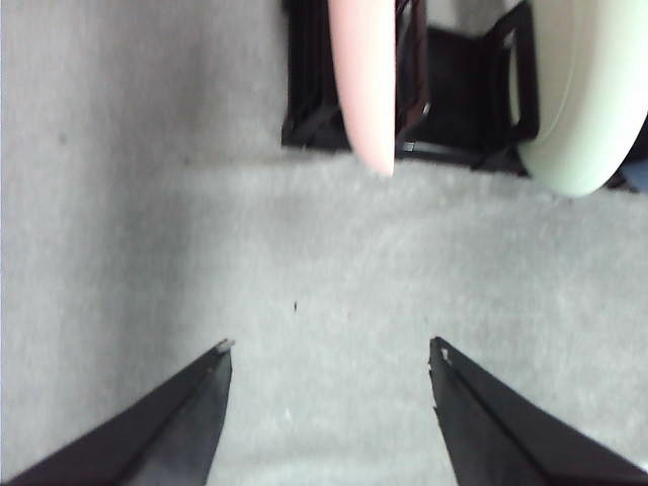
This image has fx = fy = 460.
the point at (381, 352) depth: 35.4 centimeters.
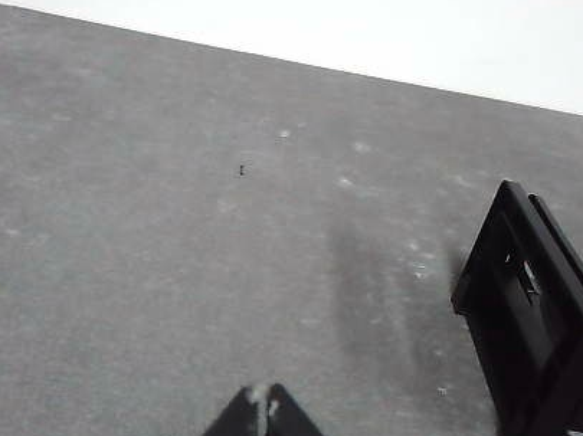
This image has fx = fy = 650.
the point at (547, 298) depth: 27.5 centimeters.
